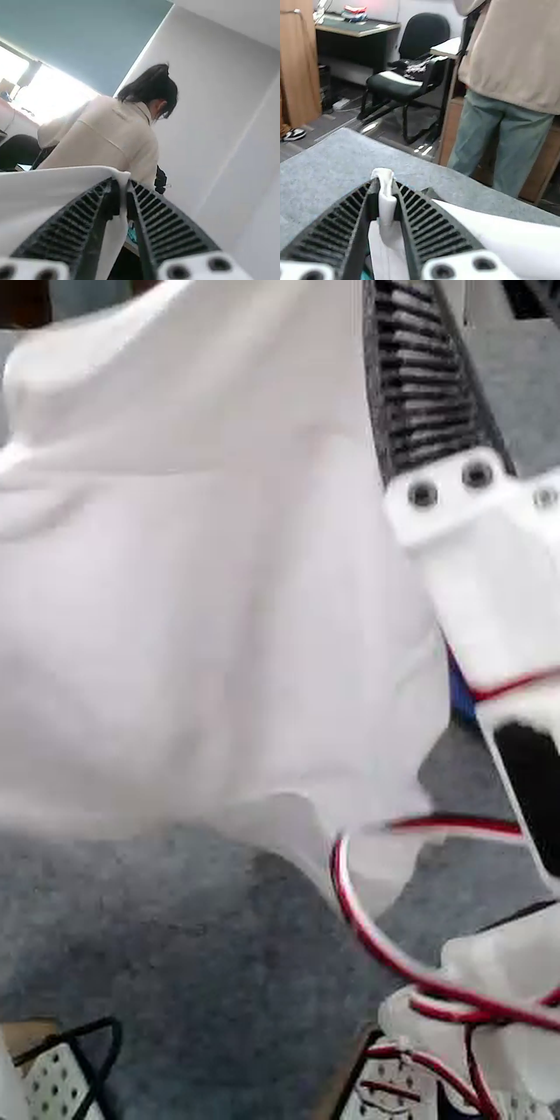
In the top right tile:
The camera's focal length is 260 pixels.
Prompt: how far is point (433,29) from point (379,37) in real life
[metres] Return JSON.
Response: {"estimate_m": 0.517}

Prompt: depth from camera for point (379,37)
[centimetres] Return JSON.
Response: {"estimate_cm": 231.2}

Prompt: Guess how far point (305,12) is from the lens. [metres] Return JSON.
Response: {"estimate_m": 1.814}

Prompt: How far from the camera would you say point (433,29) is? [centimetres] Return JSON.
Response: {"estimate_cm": 209.4}

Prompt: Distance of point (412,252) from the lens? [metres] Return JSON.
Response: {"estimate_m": 0.085}

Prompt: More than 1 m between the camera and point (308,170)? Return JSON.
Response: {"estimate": false}

